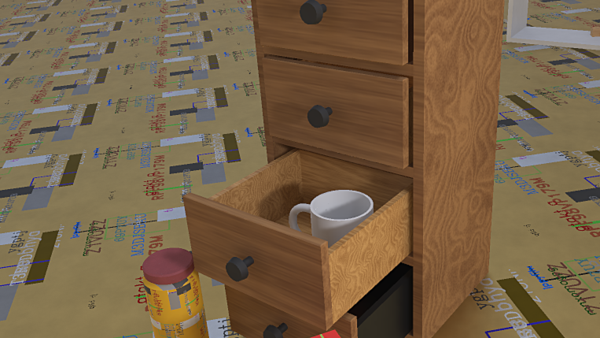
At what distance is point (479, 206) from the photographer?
3.014 feet

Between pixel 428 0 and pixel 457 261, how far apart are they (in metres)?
0.381

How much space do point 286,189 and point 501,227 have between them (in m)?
0.421

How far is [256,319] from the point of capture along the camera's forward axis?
2.814 ft

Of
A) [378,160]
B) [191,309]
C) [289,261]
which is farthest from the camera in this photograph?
[191,309]

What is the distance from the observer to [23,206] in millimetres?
1321

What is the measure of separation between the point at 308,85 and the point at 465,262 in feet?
1.127

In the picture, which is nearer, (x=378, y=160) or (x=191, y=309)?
(x=378, y=160)

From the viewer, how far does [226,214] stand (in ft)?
2.417

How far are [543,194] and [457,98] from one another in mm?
519

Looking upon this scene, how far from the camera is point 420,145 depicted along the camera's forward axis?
0.746 metres

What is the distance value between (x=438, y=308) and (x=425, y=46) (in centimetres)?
37.1

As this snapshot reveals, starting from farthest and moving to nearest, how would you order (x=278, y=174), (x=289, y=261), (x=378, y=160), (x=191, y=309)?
(x=278, y=174) > (x=191, y=309) > (x=378, y=160) > (x=289, y=261)

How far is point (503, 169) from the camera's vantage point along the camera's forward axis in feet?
4.319

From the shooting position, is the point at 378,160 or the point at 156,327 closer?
the point at 378,160

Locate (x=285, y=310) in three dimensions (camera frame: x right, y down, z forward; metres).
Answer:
(-0.017, 0.158, 0.736)

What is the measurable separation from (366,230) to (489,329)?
288 mm

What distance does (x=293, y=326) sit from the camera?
0.812 metres

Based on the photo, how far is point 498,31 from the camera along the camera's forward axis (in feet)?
2.745

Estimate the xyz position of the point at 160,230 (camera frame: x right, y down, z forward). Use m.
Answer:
(-0.254, 0.112, 1.196)

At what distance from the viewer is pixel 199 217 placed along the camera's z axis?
77.2cm

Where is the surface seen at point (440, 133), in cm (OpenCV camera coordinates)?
(16.5, -4.1, 77.1)

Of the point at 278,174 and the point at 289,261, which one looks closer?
the point at 289,261
